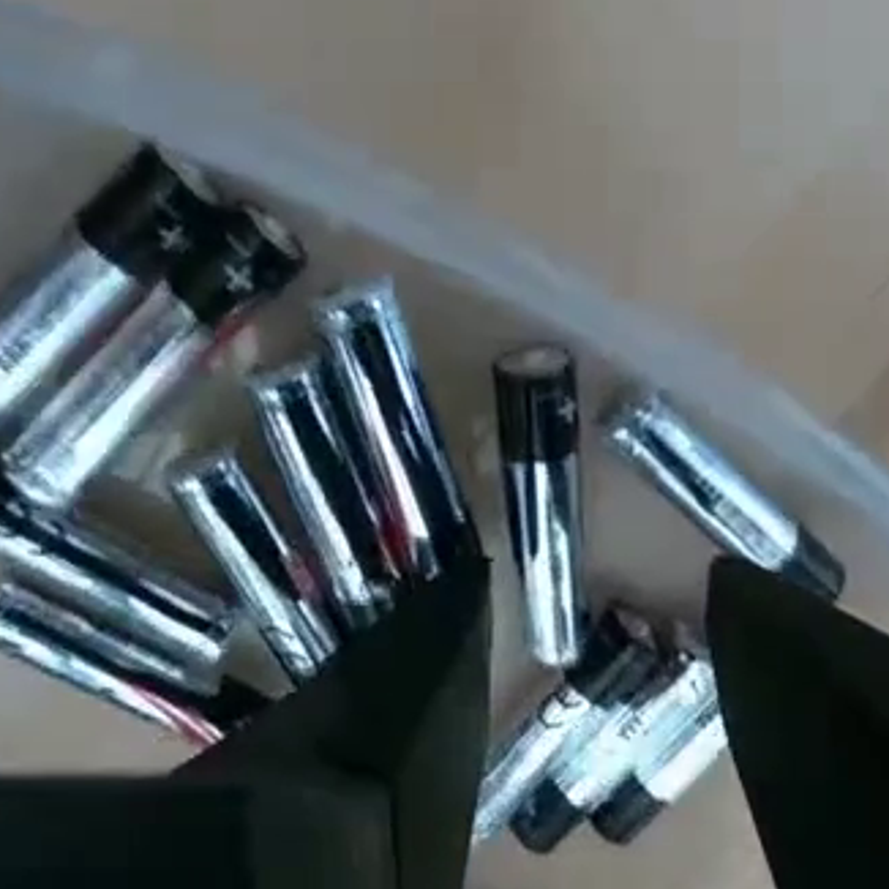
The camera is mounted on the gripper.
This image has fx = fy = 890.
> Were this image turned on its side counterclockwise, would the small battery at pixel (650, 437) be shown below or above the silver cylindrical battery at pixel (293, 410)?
above
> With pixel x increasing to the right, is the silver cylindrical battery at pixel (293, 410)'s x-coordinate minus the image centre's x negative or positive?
negative
